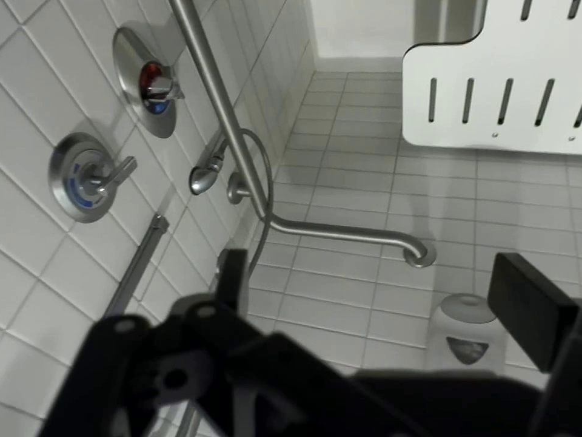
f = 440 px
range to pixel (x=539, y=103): 1087 mm.
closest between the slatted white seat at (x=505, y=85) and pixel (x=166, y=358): Pixel (x=166, y=358).
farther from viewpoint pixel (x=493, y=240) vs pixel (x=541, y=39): Pixel (x=493, y=240).
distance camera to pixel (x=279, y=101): 1356 mm.
